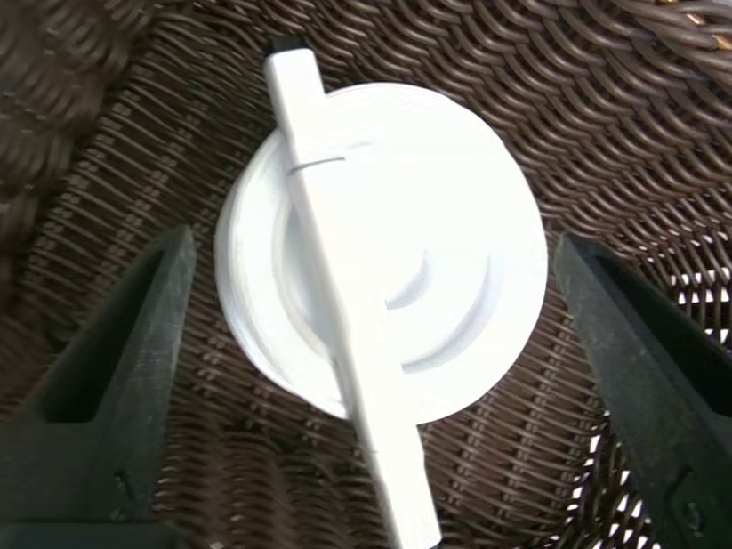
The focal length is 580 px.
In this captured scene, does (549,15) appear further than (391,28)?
No

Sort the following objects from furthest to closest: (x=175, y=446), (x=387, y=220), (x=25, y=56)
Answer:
(x=387, y=220) > (x=175, y=446) > (x=25, y=56)

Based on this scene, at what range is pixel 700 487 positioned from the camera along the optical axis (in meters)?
0.078

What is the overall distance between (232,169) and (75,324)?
0.075 meters

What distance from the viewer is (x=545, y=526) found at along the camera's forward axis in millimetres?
241

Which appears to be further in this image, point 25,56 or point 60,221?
point 60,221

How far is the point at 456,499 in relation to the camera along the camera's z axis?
0.744 ft

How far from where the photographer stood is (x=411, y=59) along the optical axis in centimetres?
19.3

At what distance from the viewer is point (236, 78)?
0.204 metres

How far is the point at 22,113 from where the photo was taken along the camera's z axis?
151 millimetres

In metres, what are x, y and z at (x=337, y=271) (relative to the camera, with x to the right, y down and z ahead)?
(-0.008, -0.001, 0.160)

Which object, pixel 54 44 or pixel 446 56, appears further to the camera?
pixel 446 56

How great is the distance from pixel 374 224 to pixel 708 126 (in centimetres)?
10.6

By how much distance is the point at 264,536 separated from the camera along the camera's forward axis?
0.155 metres

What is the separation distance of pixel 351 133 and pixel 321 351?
68mm

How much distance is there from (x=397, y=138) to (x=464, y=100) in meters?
0.032

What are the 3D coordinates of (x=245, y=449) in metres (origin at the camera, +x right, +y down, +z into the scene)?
(-0.041, 0.058, 0.190)

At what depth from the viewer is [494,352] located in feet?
0.629

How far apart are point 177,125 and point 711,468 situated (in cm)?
18.0

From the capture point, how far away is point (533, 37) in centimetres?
16.9

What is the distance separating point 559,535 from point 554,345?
0.077m

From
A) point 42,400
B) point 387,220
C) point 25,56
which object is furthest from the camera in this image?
point 387,220

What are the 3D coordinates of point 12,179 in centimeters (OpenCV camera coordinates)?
(-10.3, -2.8, 16.0)
